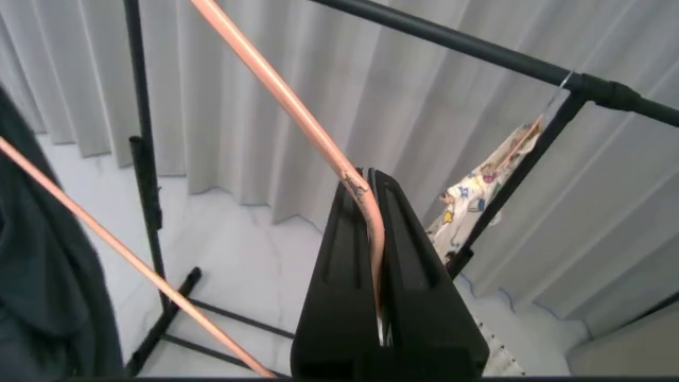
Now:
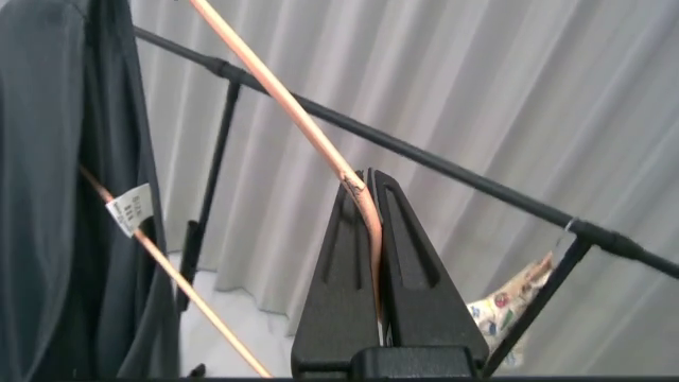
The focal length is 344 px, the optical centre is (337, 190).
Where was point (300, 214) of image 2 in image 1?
[259, 103]
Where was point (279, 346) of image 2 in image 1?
[267, 235]
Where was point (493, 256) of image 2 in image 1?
[468, 117]
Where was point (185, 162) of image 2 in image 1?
[109, 62]
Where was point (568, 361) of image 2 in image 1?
[535, 204]
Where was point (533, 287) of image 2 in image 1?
[520, 154]
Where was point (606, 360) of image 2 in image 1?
[569, 198]
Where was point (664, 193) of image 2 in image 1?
[652, 22]
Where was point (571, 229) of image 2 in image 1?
[566, 86]
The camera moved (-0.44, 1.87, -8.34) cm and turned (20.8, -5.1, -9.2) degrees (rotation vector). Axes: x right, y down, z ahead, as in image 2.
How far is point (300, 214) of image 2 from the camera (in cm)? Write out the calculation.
Match in image 1: (259, 103)
Lens distortion: small
With the camera's turn undone = (259, 103) rotated by (-20.8, 5.1, 9.2) degrees = (297, 221)
Shift in y = 221 − 214 = 7 px, too small to triangulate
Depth by eye ≈ 141.4 cm
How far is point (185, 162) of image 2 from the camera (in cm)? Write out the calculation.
Match in image 1: (109, 62)
Lens distortion: small
With the camera's turn undone = (109, 62) rotated by (-20.8, 5.1, 9.2) degrees = (177, 167)
Shift in x = 177 − 185 = -8 px, too small to triangulate
Depth by eye ≈ 156.5 cm
